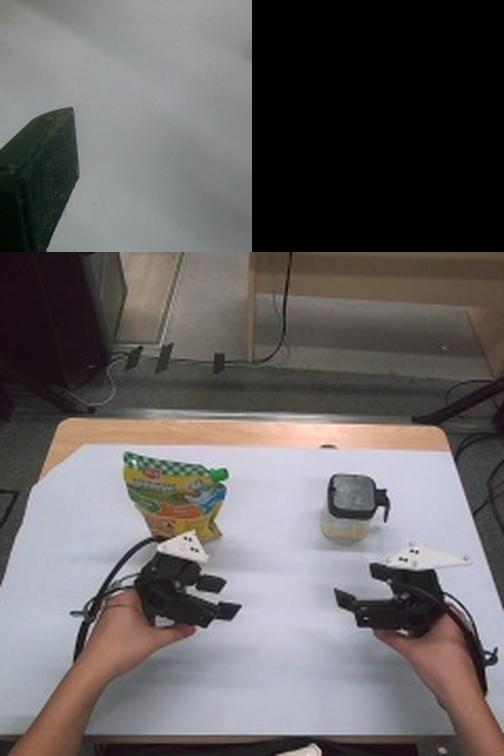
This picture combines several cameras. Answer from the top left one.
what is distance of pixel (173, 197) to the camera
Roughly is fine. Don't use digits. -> One hundred sixty-three millimetres
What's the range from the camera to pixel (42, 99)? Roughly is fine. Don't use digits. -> Two hundred twenty-one millimetres
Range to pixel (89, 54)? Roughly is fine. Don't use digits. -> Two hundred thirty-one millimetres
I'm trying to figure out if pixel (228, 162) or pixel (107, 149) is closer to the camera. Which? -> Pixel (228, 162)
